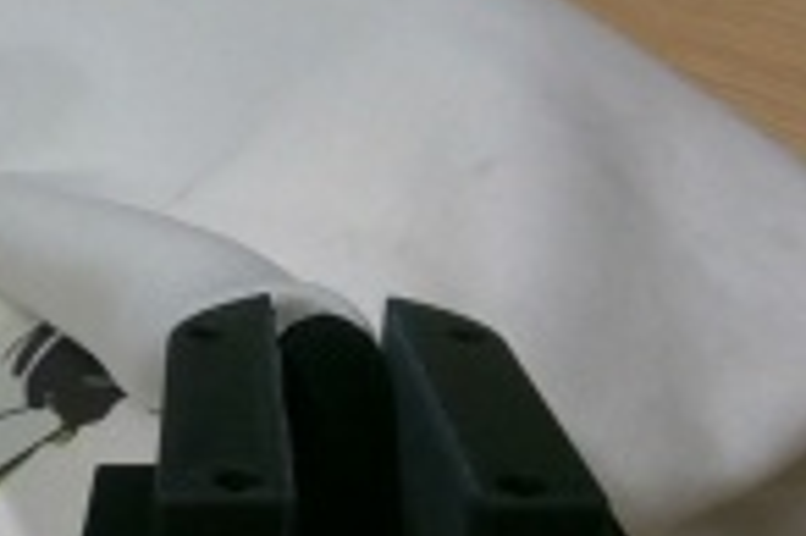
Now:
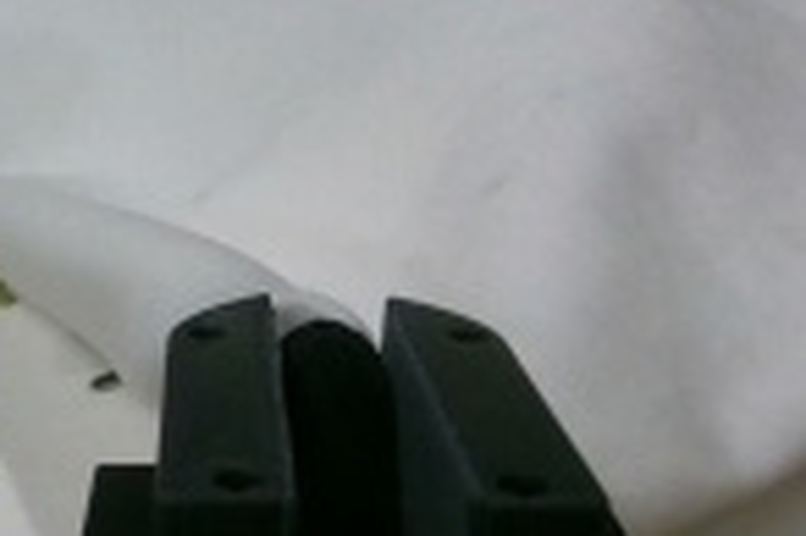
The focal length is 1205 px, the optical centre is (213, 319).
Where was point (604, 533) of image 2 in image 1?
on the gripper
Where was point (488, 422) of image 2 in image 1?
on the gripper
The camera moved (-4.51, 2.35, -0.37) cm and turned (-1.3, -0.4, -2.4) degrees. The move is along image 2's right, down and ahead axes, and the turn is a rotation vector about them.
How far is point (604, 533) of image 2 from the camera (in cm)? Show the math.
Match in image 1: it moves with the camera, so can't triangulate
Depth ≈ 7.3 cm
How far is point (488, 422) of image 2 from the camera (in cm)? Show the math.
Match in image 1: it moves with the camera, so can't triangulate
Depth ≈ 8.3 cm
